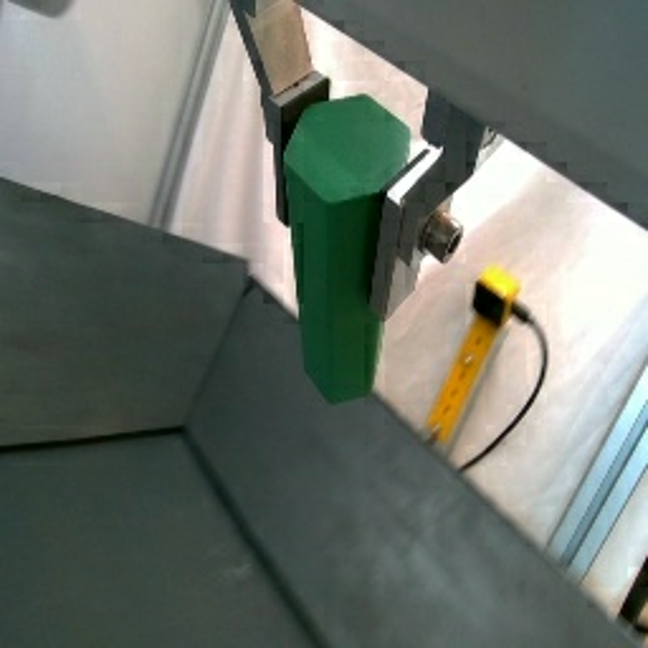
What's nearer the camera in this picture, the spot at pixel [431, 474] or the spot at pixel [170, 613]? the spot at pixel [170, 613]
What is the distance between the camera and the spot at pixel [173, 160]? roughly 944 mm
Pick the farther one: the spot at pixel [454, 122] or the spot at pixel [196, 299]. the spot at pixel [196, 299]
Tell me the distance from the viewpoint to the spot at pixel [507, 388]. roughly 520 mm
